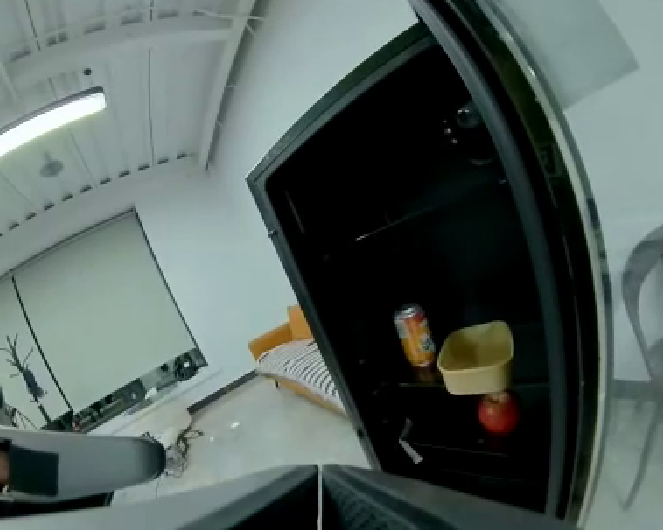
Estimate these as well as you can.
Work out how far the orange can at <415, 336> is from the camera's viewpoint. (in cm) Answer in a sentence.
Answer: The orange can at <415, 336> has a depth from the camera of 46.7 centimeters.
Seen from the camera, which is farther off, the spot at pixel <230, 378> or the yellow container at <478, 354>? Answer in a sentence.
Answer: From the camera's viewpoint, the farther of the spot at pixel <230, 378> and the yellow container at <478, 354> is the spot at pixel <230, 378>.
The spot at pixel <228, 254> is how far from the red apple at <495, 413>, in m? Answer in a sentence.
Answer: The estimated distance from the spot at pixel <228, 254> to the red apple at <495, 413> is 3.073 meters.
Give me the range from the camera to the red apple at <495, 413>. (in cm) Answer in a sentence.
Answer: From the viewpoint of this photo, the red apple at <495, 413> is 36.2 centimeters away.
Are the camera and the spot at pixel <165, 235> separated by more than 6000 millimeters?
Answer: nope
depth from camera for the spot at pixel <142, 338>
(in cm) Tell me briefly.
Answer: The spot at pixel <142, 338> sits 239.6 centimeters from the camera.
